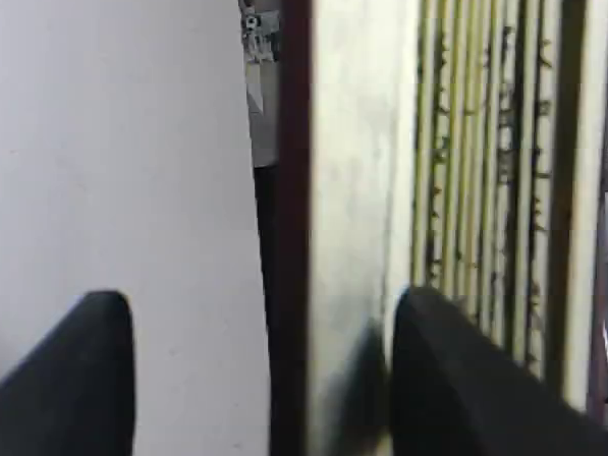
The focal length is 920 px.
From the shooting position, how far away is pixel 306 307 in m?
0.112

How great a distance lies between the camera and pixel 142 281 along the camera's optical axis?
17.06 inches

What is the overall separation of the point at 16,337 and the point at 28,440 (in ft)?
0.718

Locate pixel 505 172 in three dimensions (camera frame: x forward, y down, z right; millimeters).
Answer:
(152, -9, 33)

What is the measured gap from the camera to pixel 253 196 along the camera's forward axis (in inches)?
31.61

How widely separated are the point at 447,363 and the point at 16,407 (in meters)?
0.043

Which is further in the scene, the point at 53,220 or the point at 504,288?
the point at 53,220

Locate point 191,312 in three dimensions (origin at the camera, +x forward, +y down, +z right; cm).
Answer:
(53.1, 4.9, -6.4)

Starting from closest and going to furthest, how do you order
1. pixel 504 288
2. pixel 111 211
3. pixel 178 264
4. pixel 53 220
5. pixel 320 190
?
pixel 320 190 → pixel 504 288 → pixel 53 220 → pixel 111 211 → pixel 178 264

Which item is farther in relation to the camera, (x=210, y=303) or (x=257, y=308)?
(x=257, y=308)

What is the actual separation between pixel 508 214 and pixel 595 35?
3.6 centimetres

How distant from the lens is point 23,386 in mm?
91

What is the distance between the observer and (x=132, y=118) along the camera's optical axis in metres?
0.442

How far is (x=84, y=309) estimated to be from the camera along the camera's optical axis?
0.110 metres

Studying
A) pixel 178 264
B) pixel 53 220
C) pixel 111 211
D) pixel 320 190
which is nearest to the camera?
pixel 320 190

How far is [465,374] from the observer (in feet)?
0.313

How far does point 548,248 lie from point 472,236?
1.4cm

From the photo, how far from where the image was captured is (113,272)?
38.8 centimetres

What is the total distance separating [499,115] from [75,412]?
0.302 feet

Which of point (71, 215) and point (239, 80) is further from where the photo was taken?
point (239, 80)

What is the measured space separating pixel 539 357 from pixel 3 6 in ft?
0.713

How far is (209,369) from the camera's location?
1.838 feet

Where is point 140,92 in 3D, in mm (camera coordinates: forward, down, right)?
(459, -69, -84)
